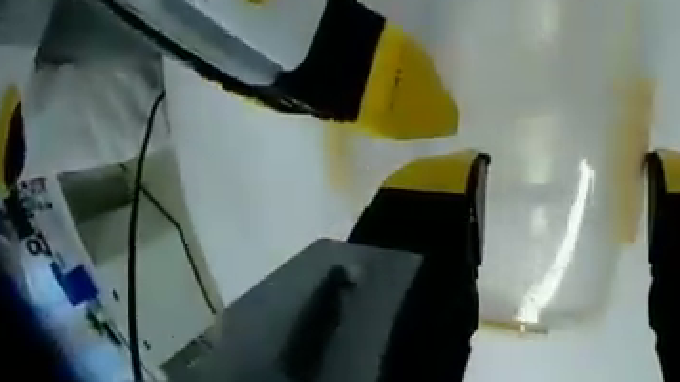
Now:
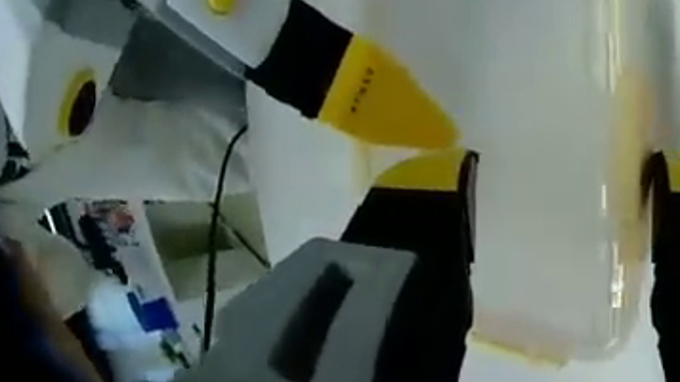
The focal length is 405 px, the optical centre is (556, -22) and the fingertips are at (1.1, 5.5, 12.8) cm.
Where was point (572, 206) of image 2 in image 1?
[560, 193]
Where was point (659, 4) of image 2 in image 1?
[646, 4]
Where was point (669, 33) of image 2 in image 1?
[647, 30]
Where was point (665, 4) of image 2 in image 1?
[647, 3]
